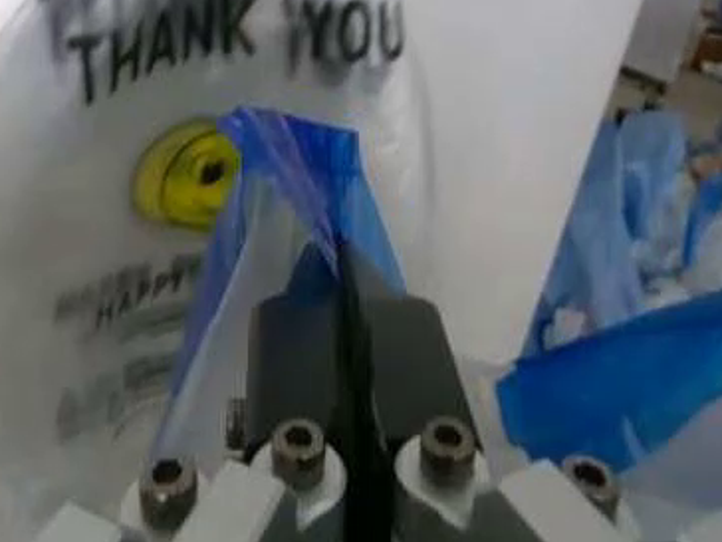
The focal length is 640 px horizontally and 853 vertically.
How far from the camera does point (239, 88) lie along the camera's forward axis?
42.2cm

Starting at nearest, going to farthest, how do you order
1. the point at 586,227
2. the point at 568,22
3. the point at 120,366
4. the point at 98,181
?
the point at 98,181 < the point at 120,366 < the point at 568,22 < the point at 586,227

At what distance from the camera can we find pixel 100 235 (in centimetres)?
39.8

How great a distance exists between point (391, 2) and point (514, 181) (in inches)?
12.37

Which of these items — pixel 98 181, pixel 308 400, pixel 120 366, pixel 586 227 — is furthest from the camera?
pixel 586 227

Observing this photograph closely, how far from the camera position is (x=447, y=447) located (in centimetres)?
8.7

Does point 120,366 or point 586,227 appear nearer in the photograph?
point 120,366

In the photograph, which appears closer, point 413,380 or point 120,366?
point 413,380

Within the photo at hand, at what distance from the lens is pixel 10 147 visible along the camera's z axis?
1.072 feet

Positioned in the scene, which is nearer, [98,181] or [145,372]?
[98,181]

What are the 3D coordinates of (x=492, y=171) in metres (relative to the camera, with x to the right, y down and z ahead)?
(0.133, -0.075, 0.681)

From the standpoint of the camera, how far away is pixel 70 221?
373 mm

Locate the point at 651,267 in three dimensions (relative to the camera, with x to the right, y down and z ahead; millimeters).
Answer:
(445, -4, 1060)

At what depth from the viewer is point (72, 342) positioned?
0.41 m

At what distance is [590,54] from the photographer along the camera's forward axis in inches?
27.66

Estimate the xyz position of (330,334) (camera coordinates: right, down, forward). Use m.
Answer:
(-0.005, 0.008, 0.112)

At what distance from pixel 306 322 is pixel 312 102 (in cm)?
33.2

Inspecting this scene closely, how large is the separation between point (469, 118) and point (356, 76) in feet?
0.72

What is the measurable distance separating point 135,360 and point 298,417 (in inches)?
15.73

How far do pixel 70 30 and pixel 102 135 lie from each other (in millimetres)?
51

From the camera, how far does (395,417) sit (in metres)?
0.10

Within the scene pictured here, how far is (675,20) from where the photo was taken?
3.31m

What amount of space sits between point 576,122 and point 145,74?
511mm
